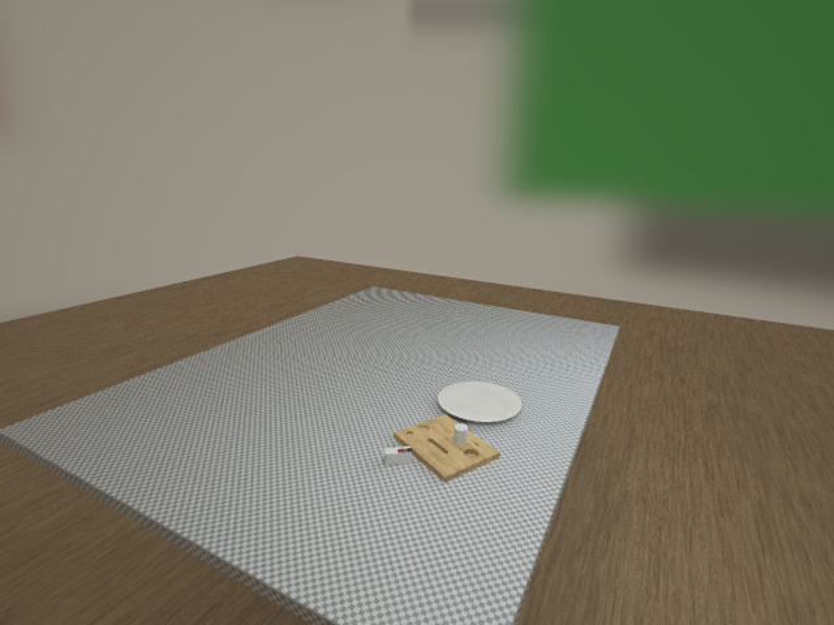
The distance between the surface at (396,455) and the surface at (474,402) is 0.329 m.
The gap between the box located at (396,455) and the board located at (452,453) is 0.010 m.
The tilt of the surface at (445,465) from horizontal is 1°.
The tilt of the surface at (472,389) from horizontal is 11°.
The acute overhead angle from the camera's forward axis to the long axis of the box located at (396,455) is 80°.
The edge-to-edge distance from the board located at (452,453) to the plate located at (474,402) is 0.010 m.
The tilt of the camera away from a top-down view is 72°.
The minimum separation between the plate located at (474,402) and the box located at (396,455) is 0.184 m.
